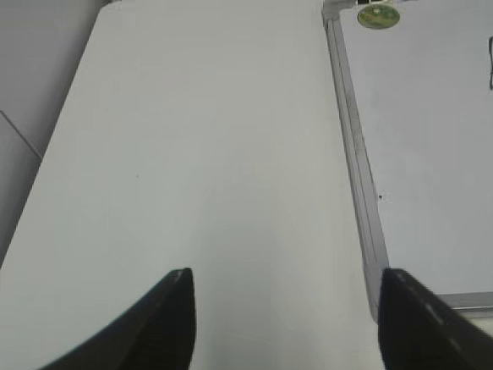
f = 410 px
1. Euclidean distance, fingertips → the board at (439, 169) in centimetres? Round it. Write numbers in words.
thirty-two centimetres
